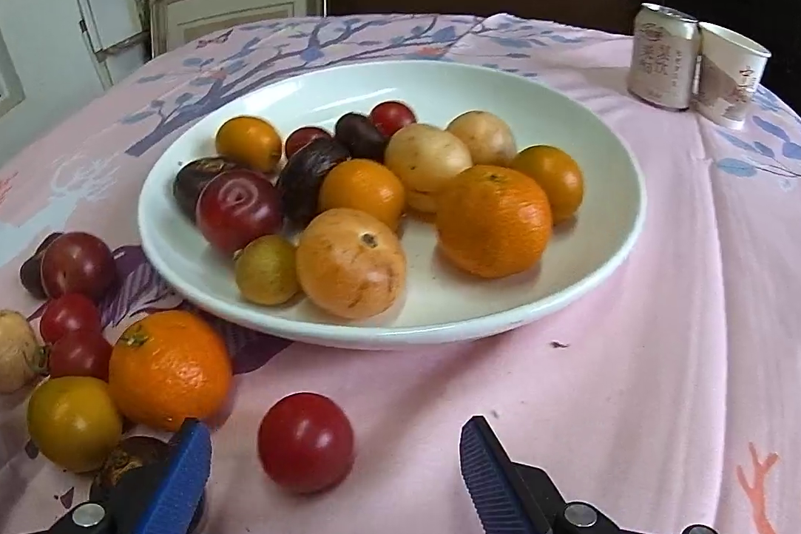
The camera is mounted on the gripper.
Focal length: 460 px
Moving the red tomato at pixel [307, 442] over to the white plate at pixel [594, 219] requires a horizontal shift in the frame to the right.
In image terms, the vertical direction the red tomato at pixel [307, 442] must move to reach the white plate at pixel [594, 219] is up.
